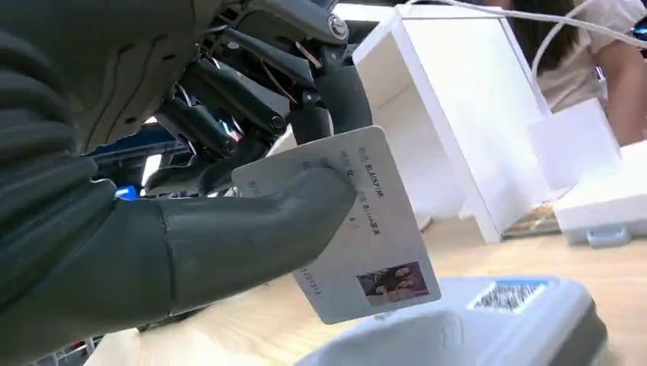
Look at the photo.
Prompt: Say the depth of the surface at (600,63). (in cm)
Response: 70.7 cm

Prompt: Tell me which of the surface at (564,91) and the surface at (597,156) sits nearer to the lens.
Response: The surface at (597,156)

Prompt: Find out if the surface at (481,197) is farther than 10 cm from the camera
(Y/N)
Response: Y

